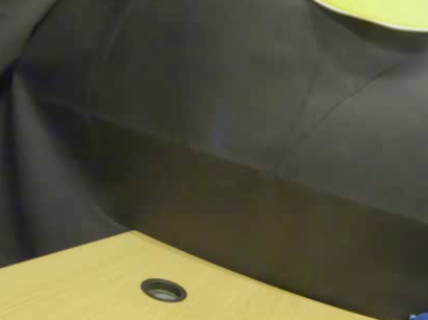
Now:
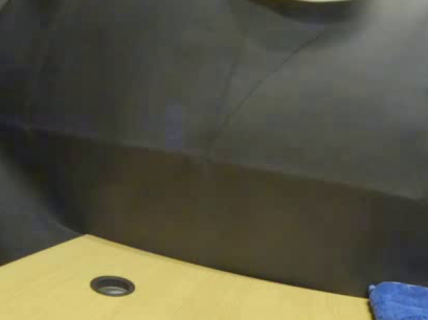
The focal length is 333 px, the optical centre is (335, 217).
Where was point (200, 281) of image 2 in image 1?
[249, 294]
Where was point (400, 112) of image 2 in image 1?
out of view
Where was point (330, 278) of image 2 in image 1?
[374, 304]
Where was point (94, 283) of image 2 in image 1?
[144, 285]
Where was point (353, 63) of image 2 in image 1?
out of view
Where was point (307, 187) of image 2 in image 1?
[368, 214]
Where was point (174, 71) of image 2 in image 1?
[250, 81]
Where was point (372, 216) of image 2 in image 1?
[425, 249]
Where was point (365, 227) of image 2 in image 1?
[417, 259]
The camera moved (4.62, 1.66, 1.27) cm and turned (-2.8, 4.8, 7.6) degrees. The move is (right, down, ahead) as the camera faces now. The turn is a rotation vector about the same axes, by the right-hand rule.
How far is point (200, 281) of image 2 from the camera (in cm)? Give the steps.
In image 1: (249, 294)
Lens distortion: too large to triangulate
Estimated depth ~ 43.3 cm
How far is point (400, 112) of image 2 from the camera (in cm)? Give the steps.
In image 1: out of view, so can't triangulate
Estimated depth ~ 46.6 cm
